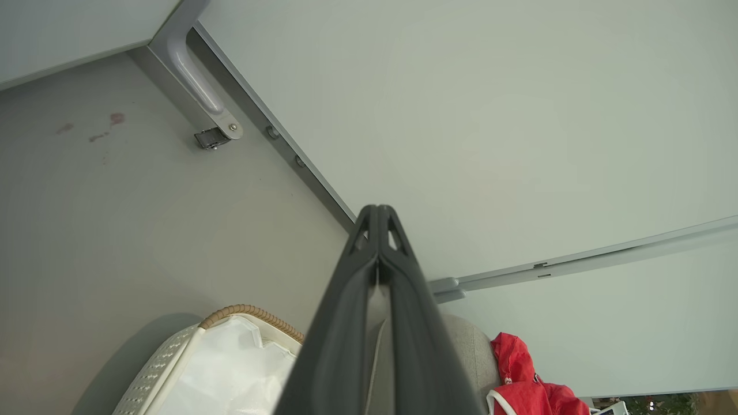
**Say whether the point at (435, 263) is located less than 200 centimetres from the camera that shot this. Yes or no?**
yes

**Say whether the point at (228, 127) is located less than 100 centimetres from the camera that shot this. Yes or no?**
yes

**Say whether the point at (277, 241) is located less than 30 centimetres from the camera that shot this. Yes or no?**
no

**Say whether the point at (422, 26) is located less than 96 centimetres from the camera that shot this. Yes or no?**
yes

